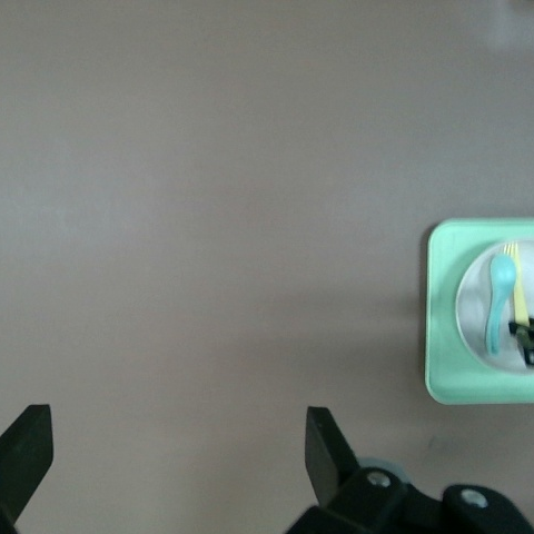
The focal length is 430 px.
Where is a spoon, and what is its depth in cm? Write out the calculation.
Location: (503, 267)
Endpoints: (497, 353), (505, 253)
Size in the image = √((505 - 497)² + (353 - 253)²) = 100 px
True size ≈ 14.4 cm
Distance = focal length · true size / size in the image = 430 · 14.4 / 100 = 61.9 cm
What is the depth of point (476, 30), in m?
0.607
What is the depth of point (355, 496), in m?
0.099
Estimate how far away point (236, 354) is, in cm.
62.9
